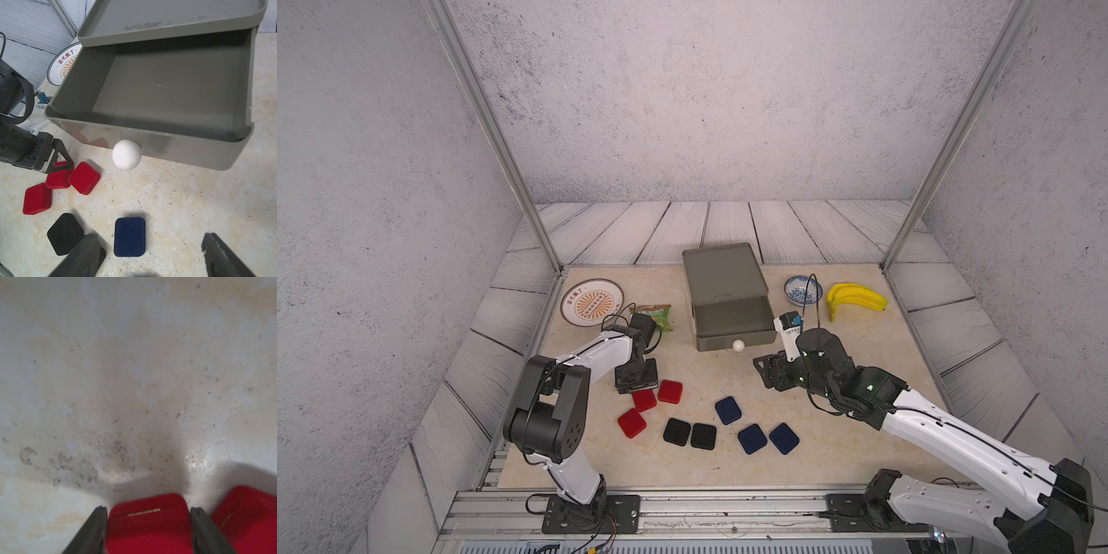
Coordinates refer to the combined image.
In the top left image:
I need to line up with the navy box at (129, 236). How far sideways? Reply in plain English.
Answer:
The horizontal offset in the image from the tool tip to the navy box at (129, 236) is 3.9 centimetres to the left.
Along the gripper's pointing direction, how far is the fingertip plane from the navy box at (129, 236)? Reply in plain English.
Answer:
Along where the gripper points, the separation between its tips and the navy box at (129, 236) is 11.1 centimetres.
